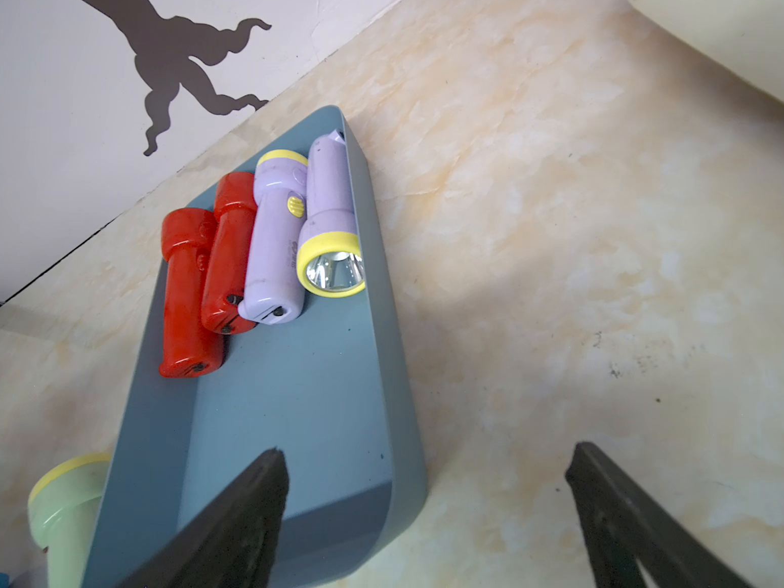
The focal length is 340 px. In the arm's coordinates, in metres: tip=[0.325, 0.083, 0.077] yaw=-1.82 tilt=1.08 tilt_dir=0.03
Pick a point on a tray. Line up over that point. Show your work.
Tray: pixel (297, 401)
Spot straight below the gripper: (503, 480)
Offset right in the image ≈ -0.125 m
Offset up in the image ≈ 0.041 m
Image right, in the arm's axes = (cos(yaw), sin(yaw)) = (cos(-1.82), sin(-1.82)) = (-0.247, -0.969)
Image up, in the arm's axes = (-sin(yaw), cos(yaw)) = (0.969, -0.247)
Move = offset right * image right + offset up * image up = -0.125 * (-0.247, -0.969) + 0.041 * (0.969, -0.247) = (0.071, 0.111) m
New position = tip + move = (0.325, 0.083) + (0.071, 0.111) = (0.396, 0.194) m
Length of the move = sqrt(0.071^2 + 0.111^2) = 0.132 m
Lined up already (within 0.02 m)? 0.132 >= 0.02, so no
